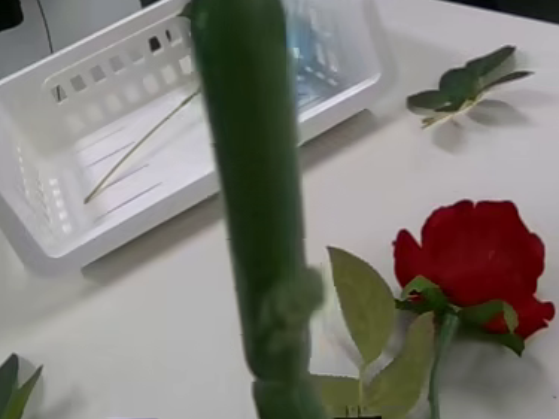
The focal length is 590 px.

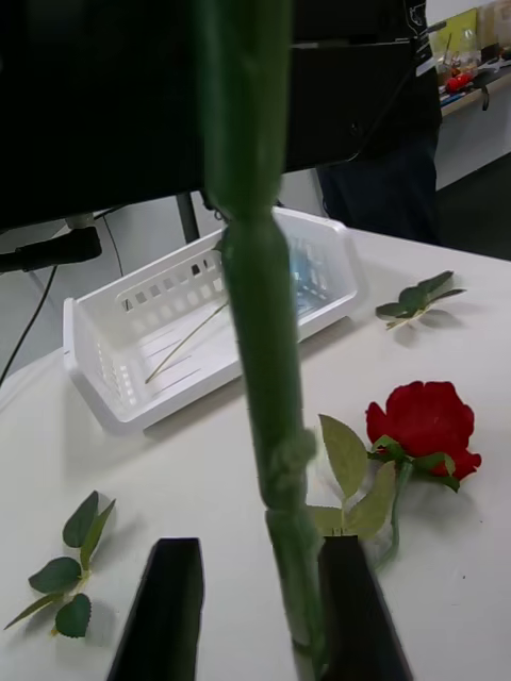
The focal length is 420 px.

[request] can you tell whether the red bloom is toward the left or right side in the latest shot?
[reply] Right.
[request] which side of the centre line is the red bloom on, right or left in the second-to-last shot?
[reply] Right.
